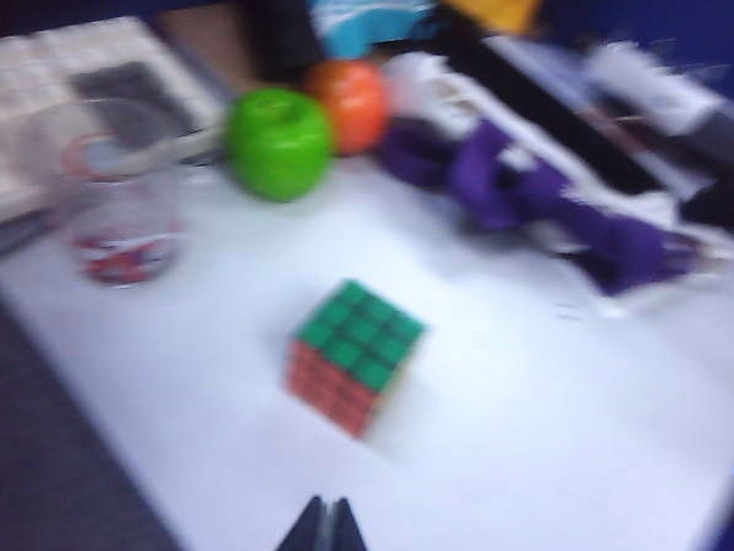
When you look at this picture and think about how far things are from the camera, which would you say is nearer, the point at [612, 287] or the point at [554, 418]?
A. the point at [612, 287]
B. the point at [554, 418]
B
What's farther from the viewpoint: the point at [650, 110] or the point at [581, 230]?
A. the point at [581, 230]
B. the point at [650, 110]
B
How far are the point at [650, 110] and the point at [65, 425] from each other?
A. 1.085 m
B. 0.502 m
B
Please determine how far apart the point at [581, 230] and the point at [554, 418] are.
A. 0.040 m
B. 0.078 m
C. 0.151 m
C
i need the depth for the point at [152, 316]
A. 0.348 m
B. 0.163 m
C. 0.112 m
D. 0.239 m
A
